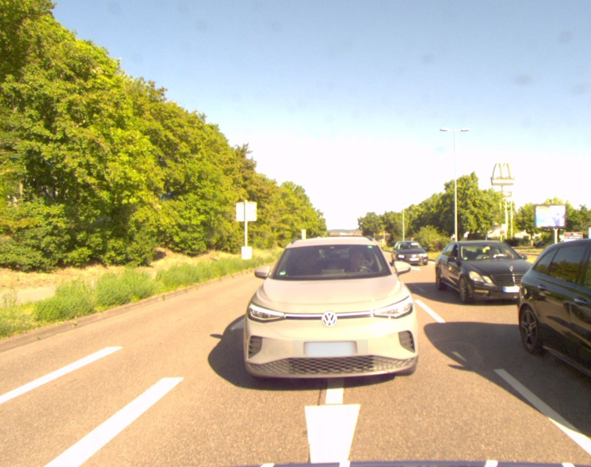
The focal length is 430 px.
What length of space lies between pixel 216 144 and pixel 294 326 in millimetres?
31459

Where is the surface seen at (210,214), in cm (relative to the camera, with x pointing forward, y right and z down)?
(3131, -566, -128)

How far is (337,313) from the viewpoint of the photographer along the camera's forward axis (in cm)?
433

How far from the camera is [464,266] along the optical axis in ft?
33.4

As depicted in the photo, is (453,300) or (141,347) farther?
(453,300)

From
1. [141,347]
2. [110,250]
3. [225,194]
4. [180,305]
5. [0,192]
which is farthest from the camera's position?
[225,194]

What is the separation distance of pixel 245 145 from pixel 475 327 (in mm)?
41585

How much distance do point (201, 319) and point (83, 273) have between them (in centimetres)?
1034

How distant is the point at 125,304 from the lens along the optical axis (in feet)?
37.0

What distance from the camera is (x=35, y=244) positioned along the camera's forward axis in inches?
614

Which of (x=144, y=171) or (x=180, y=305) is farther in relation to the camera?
(x=144, y=171)

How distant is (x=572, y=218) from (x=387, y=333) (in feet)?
223

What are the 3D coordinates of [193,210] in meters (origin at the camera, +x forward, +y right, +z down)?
(29.69, -6.50, -1.49)

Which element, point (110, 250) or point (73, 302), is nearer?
point (73, 302)

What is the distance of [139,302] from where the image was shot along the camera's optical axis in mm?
12020

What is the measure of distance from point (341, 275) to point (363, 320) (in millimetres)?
1233

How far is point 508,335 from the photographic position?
6.92 m

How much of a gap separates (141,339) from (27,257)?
9.32 m

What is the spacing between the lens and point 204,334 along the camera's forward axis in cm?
862

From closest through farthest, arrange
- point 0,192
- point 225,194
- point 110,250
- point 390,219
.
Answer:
point 0,192, point 110,250, point 225,194, point 390,219

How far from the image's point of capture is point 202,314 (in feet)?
36.1

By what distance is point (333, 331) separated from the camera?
4.06 meters

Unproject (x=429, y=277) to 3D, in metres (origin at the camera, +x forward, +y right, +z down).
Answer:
(17.77, 5.75, 1.86)
